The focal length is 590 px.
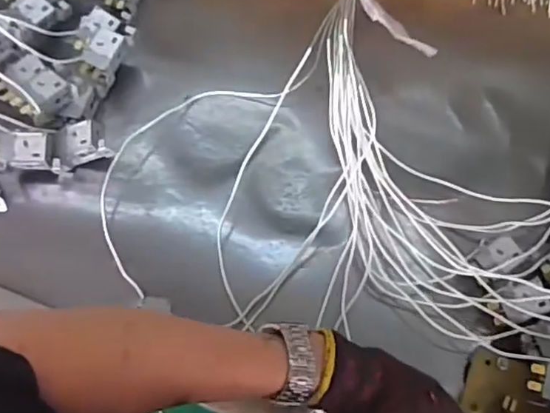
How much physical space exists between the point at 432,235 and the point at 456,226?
0.05m

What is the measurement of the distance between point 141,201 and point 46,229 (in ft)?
0.39

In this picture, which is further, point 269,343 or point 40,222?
point 40,222

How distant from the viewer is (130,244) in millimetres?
565

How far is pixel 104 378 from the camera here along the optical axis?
0.35 metres

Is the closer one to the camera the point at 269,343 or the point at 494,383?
the point at 269,343

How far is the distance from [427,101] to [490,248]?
190 mm

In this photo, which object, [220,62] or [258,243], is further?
[220,62]

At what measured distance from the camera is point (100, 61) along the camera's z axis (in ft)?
2.04

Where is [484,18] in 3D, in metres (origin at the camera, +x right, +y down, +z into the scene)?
(0.245, -0.218, 0.699)

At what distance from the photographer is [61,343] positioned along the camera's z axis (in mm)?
342

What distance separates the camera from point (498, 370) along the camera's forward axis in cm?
51.0

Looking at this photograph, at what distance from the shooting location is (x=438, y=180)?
2.003 feet

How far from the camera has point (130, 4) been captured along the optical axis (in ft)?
2.23

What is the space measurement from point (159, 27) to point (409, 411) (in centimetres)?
53.4

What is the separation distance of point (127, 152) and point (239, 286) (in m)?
0.19

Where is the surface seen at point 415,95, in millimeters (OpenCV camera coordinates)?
(156, -122, 659)

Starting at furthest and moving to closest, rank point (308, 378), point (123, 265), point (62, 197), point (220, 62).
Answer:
1. point (220, 62)
2. point (62, 197)
3. point (123, 265)
4. point (308, 378)

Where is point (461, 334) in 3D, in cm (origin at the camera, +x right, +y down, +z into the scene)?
(16.6, 11.4, 51.9)

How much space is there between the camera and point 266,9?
0.73 m

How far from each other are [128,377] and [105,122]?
356mm

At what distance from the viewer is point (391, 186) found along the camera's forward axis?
561 mm

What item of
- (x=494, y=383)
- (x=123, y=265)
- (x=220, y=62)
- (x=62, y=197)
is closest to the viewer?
(x=494, y=383)
